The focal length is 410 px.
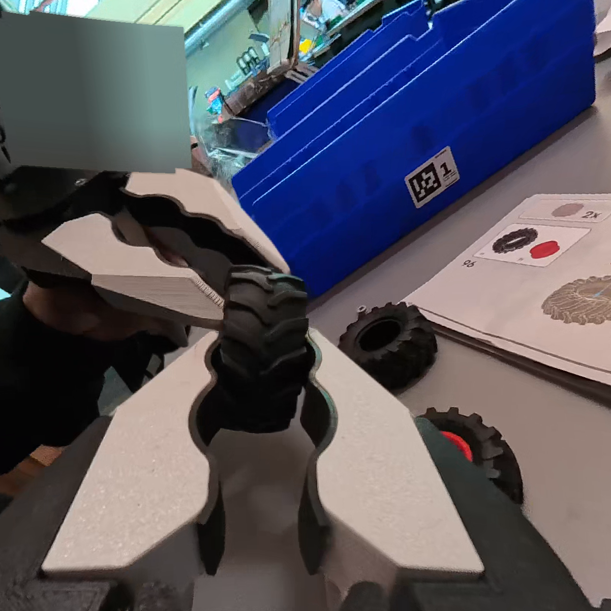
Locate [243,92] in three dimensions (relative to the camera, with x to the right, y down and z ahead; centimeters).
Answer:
(-21.6, -66.2, 144.1)

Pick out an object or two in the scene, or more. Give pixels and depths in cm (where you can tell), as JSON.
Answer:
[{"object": "small bare tyre", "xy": [389, 346]}, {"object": "red hub", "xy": [461, 443]}, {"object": "black knobbly tyre", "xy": [265, 346], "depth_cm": 11.4}]

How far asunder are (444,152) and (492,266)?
0.125 m

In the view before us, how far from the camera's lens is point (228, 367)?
11.4 centimetres

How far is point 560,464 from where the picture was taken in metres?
0.163

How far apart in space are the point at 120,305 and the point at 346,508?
4.90 inches

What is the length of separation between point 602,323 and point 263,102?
142.1 cm

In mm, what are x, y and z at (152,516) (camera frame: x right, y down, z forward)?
(-26, 37, 63)

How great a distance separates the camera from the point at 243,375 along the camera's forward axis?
0.371ft

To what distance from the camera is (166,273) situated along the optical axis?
0.480 feet

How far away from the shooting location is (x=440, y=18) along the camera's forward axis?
1.673 feet

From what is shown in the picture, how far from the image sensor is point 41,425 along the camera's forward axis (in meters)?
0.295

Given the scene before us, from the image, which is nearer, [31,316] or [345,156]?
[31,316]

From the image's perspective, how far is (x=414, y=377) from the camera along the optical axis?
0.239 metres

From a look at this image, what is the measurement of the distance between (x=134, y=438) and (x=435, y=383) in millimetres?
185

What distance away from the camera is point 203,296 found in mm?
143
